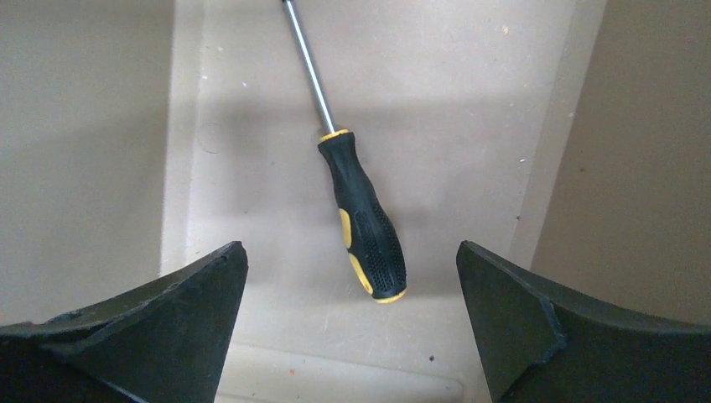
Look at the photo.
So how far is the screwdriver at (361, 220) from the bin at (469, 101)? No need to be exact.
8 centimetres

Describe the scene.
A screwdriver with a black and yellow handle lies on the floor of a pale, plain container. Small specks of debris are scattered around it. Two dark gripper fingers reach in from the bottom corners of the view.

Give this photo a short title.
Screwdriver in a Pale Bin

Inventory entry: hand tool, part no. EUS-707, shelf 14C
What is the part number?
EUS-707

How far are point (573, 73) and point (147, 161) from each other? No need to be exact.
20 centimetres

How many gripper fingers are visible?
Two

